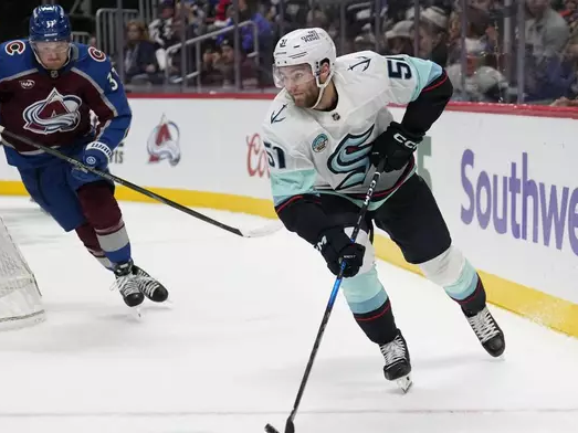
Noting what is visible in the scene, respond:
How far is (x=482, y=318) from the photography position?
7.16 m

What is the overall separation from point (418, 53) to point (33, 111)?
3.76m

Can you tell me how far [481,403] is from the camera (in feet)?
20.2

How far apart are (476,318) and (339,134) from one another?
1195 mm

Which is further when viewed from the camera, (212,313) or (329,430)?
(212,313)

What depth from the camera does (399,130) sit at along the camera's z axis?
20.9 ft

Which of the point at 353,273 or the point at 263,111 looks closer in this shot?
the point at 353,273

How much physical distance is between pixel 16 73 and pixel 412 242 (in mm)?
2444

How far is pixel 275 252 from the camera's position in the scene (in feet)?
40.0

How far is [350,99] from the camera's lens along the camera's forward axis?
20.5 ft

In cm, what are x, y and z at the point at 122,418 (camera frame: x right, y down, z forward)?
(-47, 56, 600)

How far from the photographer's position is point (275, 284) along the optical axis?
1030 centimetres

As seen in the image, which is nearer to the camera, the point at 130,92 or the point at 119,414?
the point at 119,414

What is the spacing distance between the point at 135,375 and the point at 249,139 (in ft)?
28.5

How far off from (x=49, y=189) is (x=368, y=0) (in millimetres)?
4763

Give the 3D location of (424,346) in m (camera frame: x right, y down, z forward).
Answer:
(0.49, 0.46, 7.70)

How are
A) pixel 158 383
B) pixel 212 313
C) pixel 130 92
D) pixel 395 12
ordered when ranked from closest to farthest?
pixel 158 383, pixel 212 313, pixel 395 12, pixel 130 92

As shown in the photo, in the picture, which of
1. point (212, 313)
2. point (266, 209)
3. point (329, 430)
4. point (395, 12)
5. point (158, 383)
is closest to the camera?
point (329, 430)

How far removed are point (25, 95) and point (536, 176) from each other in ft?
6.91

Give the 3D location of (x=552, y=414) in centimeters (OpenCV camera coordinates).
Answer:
(72, 54, 590)

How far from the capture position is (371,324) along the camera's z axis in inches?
259

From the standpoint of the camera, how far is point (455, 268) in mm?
6941

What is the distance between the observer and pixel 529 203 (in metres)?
8.41
